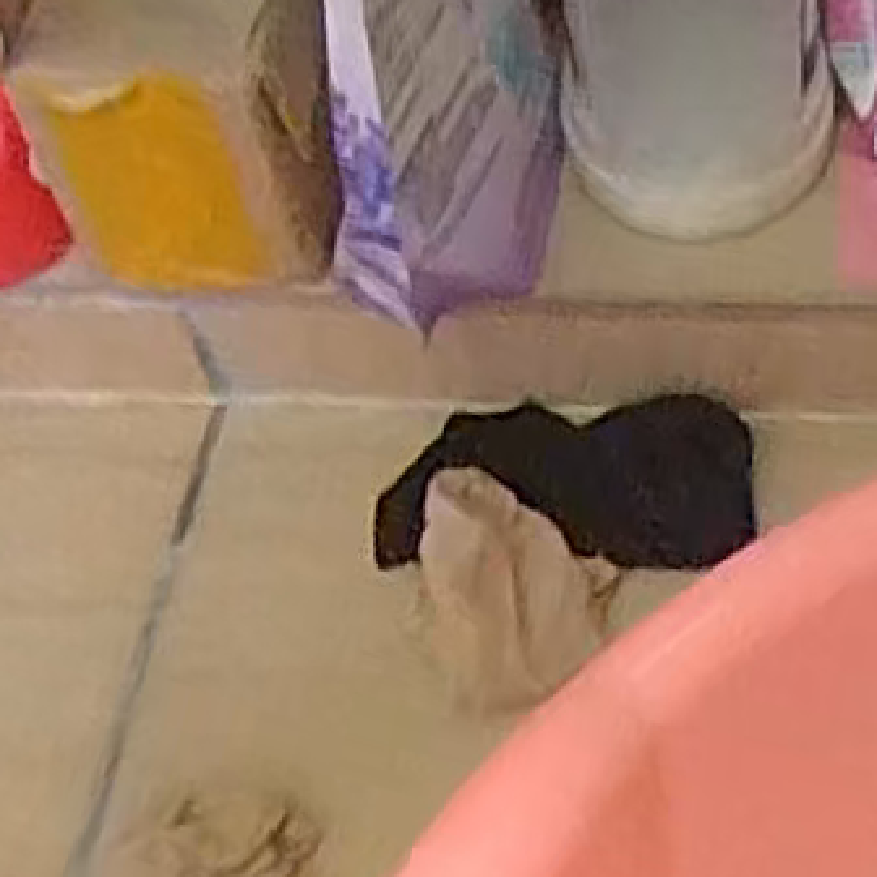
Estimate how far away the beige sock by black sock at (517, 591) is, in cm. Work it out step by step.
Opposite edges: (484, 473), (484, 715)
Physical size ≈ 8.4 cm
Apparent size = 715 - 473 = 242 px
Focal length ≈ 1660 px
Depth = focal length * physical size / apparent size = 1660 * 8.4 / 242 = 57.6 cm
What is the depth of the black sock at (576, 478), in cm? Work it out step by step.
Opposite edges: (377, 499), (756, 499)
Physical size ≈ 14.0 cm
Apparent size = 756 - 377 = 379 px
Depth = focal length * physical size / apparent size = 1660 * 14.0 / 379 = 61.3 cm
